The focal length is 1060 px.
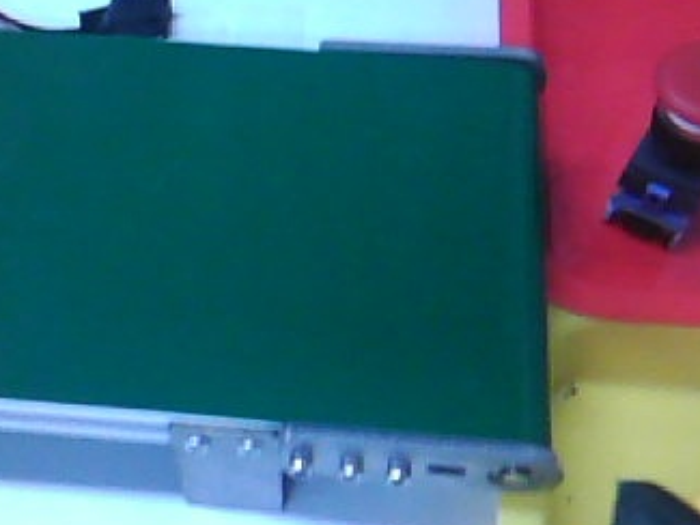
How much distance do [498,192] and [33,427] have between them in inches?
6.52

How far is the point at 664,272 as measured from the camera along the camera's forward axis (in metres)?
0.417

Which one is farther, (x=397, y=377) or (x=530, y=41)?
(x=530, y=41)

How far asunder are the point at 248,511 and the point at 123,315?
8.8 centimetres

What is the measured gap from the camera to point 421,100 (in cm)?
37.1

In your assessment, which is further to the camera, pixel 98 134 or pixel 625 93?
pixel 625 93

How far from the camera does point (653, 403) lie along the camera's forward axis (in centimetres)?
38.8

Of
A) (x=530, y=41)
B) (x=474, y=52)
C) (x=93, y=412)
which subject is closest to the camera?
(x=93, y=412)

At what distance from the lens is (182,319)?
12.69 inches

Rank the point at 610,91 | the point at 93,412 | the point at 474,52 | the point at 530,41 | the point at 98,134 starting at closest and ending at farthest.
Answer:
the point at 93,412 → the point at 98,134 → the point at 474,52 → the point at 530,41 → the point at 610,91

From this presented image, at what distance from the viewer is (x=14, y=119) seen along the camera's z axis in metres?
0.359

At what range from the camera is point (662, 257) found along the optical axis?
1.380 feet

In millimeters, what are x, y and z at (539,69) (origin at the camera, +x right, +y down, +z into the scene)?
(66, -68, 384)

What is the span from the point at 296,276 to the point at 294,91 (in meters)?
0.075

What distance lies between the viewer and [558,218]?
429 millimetres

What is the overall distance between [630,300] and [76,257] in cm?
18.9

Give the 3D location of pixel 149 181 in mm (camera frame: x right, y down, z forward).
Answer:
(-67, -27, 349)

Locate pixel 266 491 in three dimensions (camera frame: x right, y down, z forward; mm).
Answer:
(-28, 75, 345)

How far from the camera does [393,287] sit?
33.1 centimetres

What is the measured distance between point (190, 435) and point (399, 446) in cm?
6.1

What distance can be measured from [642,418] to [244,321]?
0.502 feet

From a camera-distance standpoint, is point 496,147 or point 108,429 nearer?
point 108,429

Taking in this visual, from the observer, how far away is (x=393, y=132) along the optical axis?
0.363 meters
